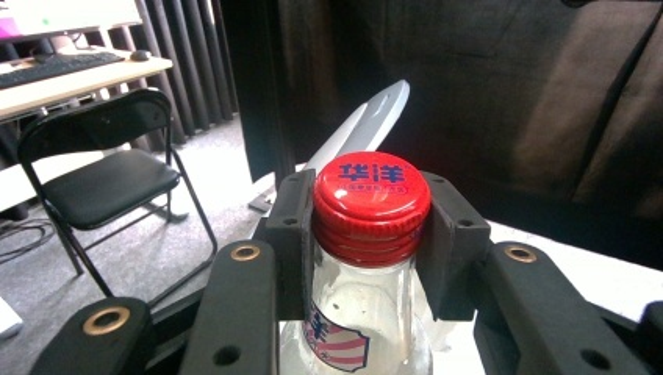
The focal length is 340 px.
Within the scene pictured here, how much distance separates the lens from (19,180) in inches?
55.66

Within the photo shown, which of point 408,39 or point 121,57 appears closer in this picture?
point 408,39

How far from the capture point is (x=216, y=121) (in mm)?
2530

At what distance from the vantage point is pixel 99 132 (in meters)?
0.959

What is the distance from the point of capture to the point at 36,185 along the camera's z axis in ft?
3.359

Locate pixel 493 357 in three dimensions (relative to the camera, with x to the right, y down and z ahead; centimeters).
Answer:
(3.3, 3.5, 6.9)

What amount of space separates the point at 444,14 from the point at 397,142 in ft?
1.626

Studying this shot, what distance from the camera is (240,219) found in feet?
5.465

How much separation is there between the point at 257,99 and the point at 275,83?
10.4 cm

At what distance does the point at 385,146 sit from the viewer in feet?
4.717

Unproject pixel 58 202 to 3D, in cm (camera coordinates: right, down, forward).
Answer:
(-88.3, 4.7, 108.9)

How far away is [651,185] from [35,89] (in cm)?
197.9

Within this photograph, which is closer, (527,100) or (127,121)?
(127,121)

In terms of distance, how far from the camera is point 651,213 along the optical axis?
1062mm

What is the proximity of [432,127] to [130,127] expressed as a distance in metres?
1.028

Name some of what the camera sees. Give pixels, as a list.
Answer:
- clear plastic bottle [360, 328]

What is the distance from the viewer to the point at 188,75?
219.5 centimetres

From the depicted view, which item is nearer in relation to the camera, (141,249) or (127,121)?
(127,121)
